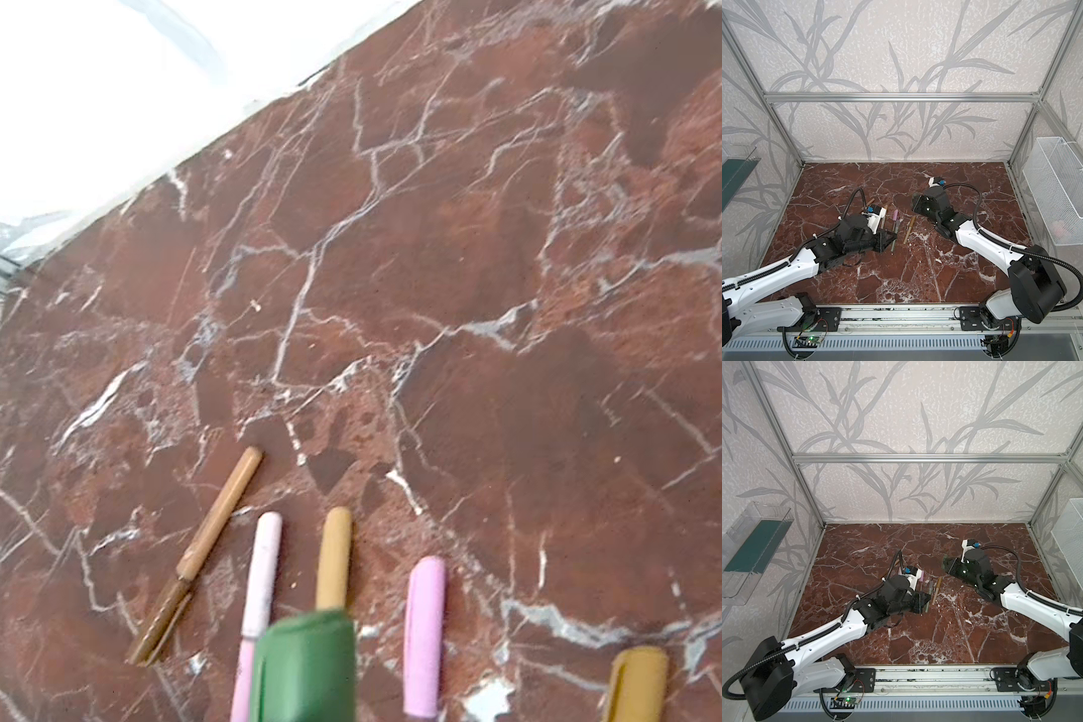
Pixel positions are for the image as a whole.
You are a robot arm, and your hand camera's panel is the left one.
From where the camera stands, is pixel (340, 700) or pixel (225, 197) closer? Pixel (340, 700).
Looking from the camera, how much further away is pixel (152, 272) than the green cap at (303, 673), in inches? Roughly 17.3 inches.
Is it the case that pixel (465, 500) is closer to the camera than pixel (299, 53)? Yep.
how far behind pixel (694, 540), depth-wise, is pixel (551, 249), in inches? Roughly 2.9 inches.
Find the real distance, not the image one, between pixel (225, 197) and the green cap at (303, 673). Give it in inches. Roughly 17.6 inches.
